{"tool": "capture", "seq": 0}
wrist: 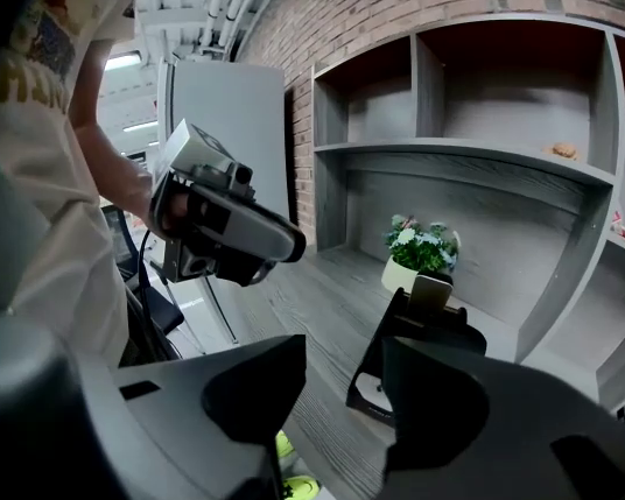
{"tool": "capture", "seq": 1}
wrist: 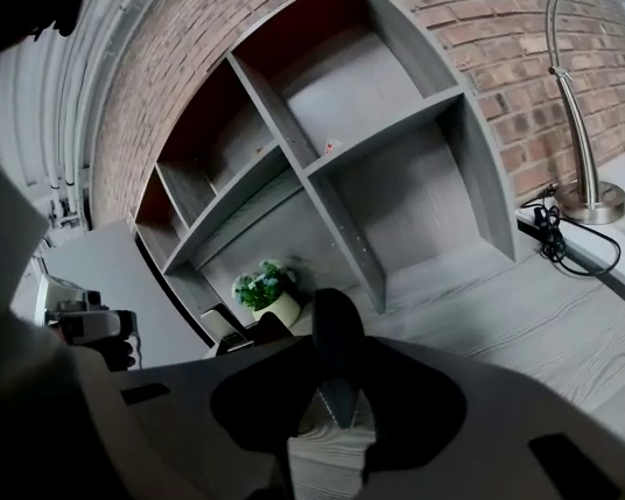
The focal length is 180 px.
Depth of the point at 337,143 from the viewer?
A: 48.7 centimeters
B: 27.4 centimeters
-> B
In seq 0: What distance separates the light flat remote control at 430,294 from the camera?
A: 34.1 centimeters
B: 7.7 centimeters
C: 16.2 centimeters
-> C
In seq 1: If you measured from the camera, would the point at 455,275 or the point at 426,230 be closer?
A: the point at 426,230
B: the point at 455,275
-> B
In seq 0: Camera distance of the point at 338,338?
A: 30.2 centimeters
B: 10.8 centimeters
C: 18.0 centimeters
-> A
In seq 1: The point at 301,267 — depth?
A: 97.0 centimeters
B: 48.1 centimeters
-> B
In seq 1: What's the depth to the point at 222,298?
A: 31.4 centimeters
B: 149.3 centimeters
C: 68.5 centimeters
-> C
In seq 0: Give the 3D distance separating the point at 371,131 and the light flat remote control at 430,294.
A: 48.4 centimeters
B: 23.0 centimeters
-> A
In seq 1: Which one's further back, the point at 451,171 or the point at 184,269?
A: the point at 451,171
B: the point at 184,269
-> B
